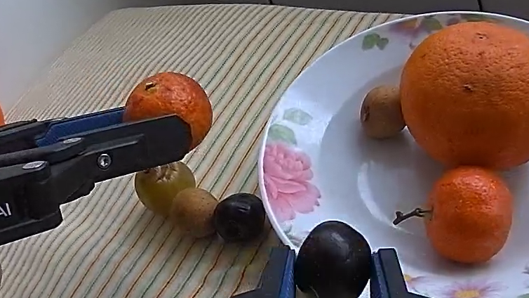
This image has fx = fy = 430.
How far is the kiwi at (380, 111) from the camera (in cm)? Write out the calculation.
Actual size ≈ 2.6 cm
Endpoints: (376, 86), (385, 138)
Size in the image = √((385 − 376)² + (138 − 86)²) = 53 px
Distance = focal length × actual size ÷ size in the image = 430 × 2.6 ÷ 53 = 21.1 cm
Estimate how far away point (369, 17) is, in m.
0.313
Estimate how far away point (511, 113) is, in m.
0.152
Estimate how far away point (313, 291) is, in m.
0.114
